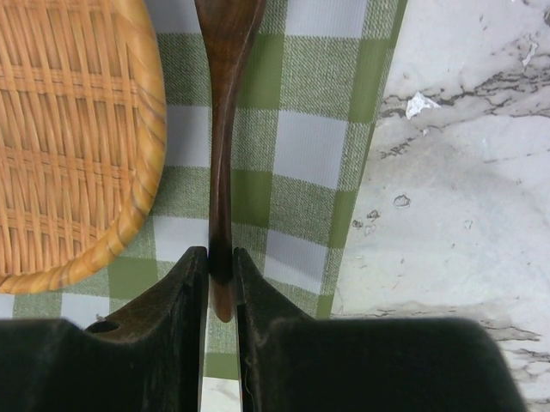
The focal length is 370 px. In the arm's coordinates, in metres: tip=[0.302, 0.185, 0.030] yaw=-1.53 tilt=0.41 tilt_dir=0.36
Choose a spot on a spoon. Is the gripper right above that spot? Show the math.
Spoon: pixel (229, 17)
Where the gripper would land: (225, 237)
Gap right in the image ≈ 0.004 m
Gap up in the image ≈ 0.085 m
Image right, in the arm's axes = (cos(yaw), sin(yaw)) = (cos(-1.53), sin(-1.53)) = (0.041, -0.999)
Image up, in the arm's axes = (-sin(yaw), cos(yaw)) = (0.999, 0.041)
Move = gap right * image right + gap up * image up = 0.004 * (0.041, -0.999) + 0.085 * (0.999, 0.041) = (0.085, -0.001) m
New position = tip + move = (0.302, 0.185) + (0.085, -0.001) = (0.387, 0.184) m
Distance to move = sqrt(0.085^2 + (-0.001)^2) = 0.085 m
Lined up (within 0.02 m)? 0.085 >= 0.02, so no
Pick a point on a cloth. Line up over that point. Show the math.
Cloth: pixel (326, 39)
Where the gripper would land: (225, 237)
Gap right in the image ≈ 0.034 m
Gap up in the image ≈ 0.079 m
Image right, in the arm's axes = (cos(yaw), sin(yaw)) = (cos(-1.53), sin(-1.53)) = (0.041, -0.999)
Image up, in the arm's axes = (-sin(yaw), cos(yaw)) = (0.999, 0.041)
Move = gap right * image right + gap up * image up = 0.034 * (0.041, -0.999) + 0.079 * (0.999, 0.041) = (0.080, -0.031) m
New position = tip + move = (0.302, 0.185) + (0.080, -0.031) = (0.382, 0.154) m
Distance to move = sqrt(0.080^2 + (-0.031)^2) = 0.086 m
Lined up before the move (within 0.02 m)? 0.086 >= 0.02, so no
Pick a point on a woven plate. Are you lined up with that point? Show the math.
Woven plate: pixel (17, 98)
Where the gripper would land: (225, 237)
Gap right in the image ≈ -0.072 m
Gap up in the image ≈ 0.060 m
Image right, in the arm's axes = (cos(yaw), sin(yaw)) = (cos(-1.53), sin(-1.53)) = (0.041, -0.999)
Image up, in the arm's axes = (-sin(yaw), cos(yaw)) = (0.999, 0.041)
Move = gap right * image right + gap up * image up = -0.072 * (0.041, -0.999) + 0.060 * (0.999, 0.041) = (0.057, 0.074) m
New position = tip + move = (0.302, 0.185) + (0.057, 0.074) = (0.359, 0.259) m
Distance to move = sqrt(0.057^2 + 0.074^2) = 0.093 m
Lined up (within 0.02 m)? 0.093 >= 0.02, so no
